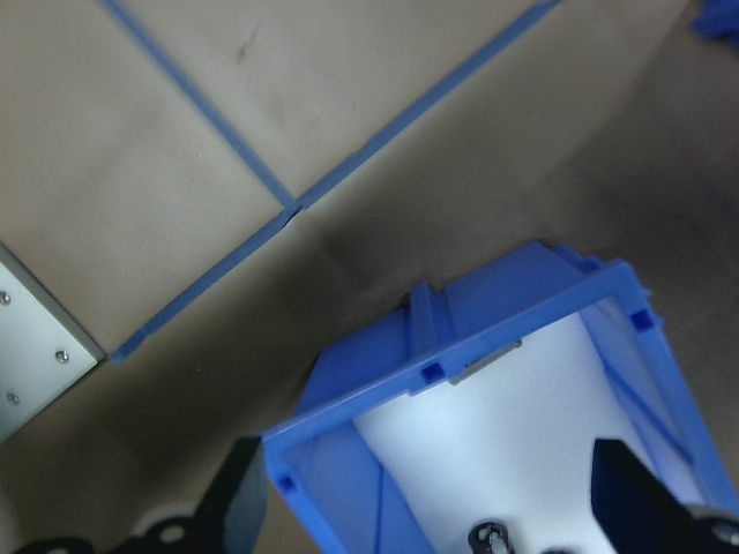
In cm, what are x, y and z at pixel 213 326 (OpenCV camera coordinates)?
(-11.9, 3.6, 39.5)

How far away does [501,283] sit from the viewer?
1.068ft

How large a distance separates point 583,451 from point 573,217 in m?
0.17

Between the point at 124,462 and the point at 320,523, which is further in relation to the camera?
the point at 124,462

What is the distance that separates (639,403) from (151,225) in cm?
34.0

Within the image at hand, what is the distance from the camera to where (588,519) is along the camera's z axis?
39.5 cm

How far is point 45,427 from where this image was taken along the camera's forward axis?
1.389 feet

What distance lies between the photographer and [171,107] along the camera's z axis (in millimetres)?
359

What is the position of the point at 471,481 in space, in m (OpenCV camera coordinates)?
(0.072, 0.151, 0.394)

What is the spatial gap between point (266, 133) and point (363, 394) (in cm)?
20.0

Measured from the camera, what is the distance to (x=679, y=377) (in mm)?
245

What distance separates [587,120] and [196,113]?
25.8 centimetres

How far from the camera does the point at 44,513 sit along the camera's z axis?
444 millimetres

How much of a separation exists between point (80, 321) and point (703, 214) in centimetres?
45.0

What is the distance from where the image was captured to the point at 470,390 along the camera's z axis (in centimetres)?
37.9

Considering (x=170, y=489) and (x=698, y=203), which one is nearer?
(x=698, y=203)

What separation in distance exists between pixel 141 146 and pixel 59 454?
25.9 centimetres

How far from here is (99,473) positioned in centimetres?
43.2

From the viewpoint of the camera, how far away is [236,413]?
1.350 feet

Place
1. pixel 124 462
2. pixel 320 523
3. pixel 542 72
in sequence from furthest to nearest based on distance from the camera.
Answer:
pixel 124 462
pixel 542 72
pixel 320 523

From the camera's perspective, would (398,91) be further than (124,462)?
No

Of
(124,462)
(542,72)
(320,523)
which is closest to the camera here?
(320,523)

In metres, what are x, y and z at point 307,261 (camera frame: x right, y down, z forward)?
(-0.047, -0.011, 0.380)
